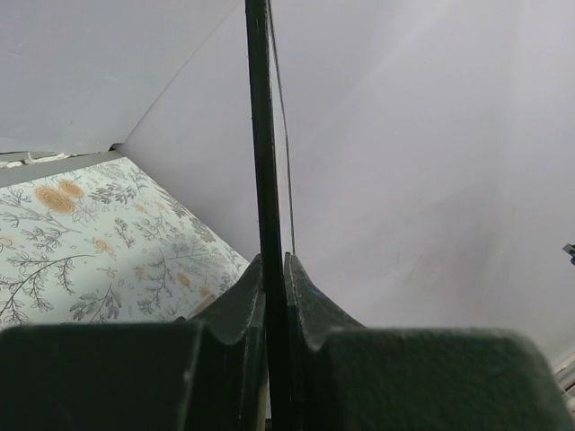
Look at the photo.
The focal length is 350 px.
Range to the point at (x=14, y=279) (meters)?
I'd estimate 0.256 m.
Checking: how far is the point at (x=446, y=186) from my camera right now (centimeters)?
68.1 cm.
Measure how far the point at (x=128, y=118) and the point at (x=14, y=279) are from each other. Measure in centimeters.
That's roughly 39.9 cm.
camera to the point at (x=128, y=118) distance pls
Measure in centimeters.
Depth: 58.8 cm.
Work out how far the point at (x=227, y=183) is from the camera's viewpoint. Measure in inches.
The camera is 26.3 in from the point at (x=227, y=183).
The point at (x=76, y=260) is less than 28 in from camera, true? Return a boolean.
True
